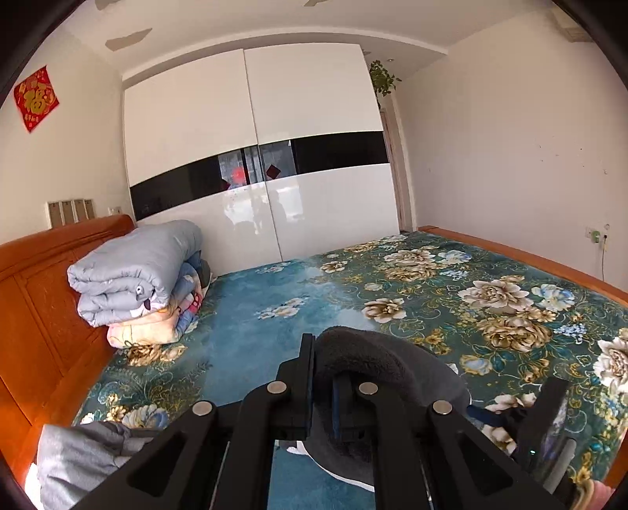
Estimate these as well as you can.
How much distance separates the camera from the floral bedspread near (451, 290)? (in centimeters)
~78.4 centimeters
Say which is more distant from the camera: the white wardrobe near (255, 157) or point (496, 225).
point (496, 225)
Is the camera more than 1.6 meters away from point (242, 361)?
no
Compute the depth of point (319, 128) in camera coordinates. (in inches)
~61.5 inches
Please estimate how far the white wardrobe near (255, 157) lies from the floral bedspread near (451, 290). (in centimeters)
~145.0 centimeters
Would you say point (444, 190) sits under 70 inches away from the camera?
no
